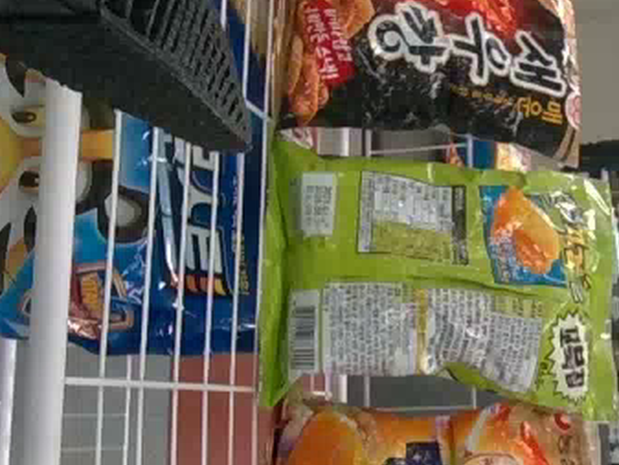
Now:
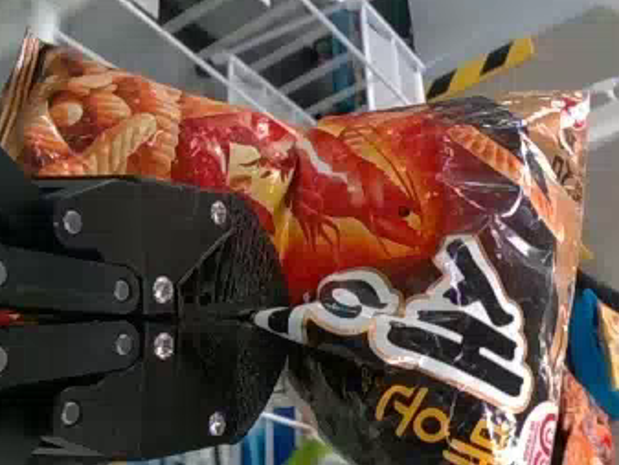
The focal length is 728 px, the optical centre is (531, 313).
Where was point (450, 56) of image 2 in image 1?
out of view
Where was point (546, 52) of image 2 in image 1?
out of view
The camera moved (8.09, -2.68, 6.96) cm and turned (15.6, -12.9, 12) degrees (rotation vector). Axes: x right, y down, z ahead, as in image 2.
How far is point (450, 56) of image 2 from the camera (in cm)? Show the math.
Match in image 1: out of view, so can't triangulate
Depth ≈ 209.3 cm
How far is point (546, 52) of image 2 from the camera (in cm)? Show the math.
Match in image 1: out of view, so can't triangulate
Depth ≈ 196.6 cm
